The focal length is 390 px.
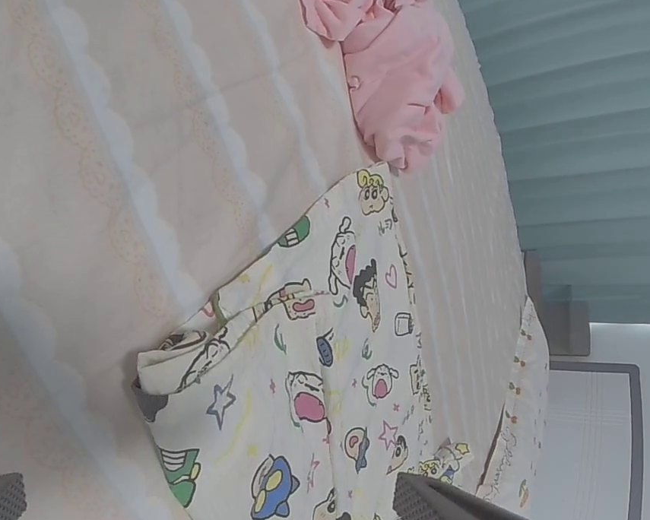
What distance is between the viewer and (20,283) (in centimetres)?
11.9

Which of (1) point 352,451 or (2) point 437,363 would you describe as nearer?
(1) point 352,451

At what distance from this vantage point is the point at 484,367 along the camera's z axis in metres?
0.802

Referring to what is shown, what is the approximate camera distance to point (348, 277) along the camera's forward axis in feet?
1.018

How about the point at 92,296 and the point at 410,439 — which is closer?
the point at 92,296

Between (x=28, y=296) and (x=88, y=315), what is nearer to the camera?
(x=28, y=296)

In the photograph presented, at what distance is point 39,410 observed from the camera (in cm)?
12.0

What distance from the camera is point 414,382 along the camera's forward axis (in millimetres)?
422

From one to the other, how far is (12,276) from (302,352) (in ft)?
0.593

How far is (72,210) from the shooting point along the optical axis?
0.140 meters

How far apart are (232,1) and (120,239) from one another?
0.194m

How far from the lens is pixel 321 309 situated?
0.912ft

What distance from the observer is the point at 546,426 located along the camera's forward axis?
128.4cm

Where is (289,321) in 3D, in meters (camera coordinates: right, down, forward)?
(-0.022, 0.039, 0.248)

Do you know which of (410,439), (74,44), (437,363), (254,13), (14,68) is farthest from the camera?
(437,363)

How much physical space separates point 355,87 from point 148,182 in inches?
9.88

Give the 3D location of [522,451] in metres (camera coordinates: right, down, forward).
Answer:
(0.501, 0.440, 0.887)

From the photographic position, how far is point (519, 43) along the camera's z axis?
1318 mm

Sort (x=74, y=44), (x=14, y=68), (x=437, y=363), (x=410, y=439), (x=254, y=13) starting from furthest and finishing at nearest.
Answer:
(x=437, y=363)
(x=410, y=439)
(x=254, y=13)
(x=74, y=44)
(x=14, y=68)

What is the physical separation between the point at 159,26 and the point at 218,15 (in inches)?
2.20

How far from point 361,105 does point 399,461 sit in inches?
14.30

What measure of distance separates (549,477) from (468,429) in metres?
0.743

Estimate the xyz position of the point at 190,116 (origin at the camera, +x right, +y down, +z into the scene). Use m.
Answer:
(-0.071, -0.081, 0.203)
